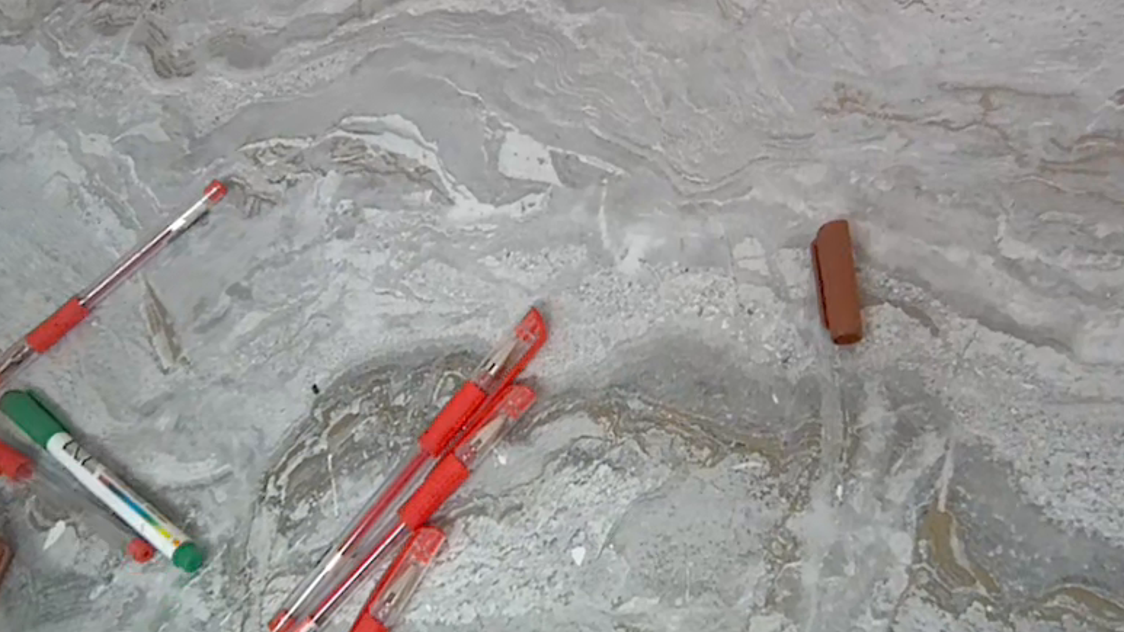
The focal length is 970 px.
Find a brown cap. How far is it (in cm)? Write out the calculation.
Location: (833, 247)
Edge pixels: (830, 223), (845, 344)
Size in the image = √((845 - 830)² + (344 - 223)²) = 122 px
Actual size ≈ 4.2 cm
Distance from the camera = focal length · actual size / size in the image = 970 · 4.2 / 122 = 33.4 cm
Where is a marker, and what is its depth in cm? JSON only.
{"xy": [28, 410], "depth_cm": 44.0}
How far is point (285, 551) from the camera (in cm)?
38.0
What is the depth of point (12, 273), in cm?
49.6
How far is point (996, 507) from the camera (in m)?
0.305
